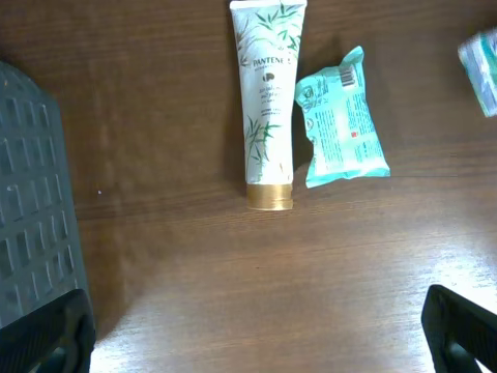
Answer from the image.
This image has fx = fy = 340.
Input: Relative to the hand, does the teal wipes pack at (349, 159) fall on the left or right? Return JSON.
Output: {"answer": "right"}
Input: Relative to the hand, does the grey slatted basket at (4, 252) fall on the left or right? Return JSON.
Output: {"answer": "left"}
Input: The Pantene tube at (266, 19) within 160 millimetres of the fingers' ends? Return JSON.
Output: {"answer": false}
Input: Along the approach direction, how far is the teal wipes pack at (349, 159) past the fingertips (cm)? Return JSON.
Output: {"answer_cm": 24.2}
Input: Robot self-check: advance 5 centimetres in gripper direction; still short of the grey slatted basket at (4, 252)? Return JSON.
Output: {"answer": true}
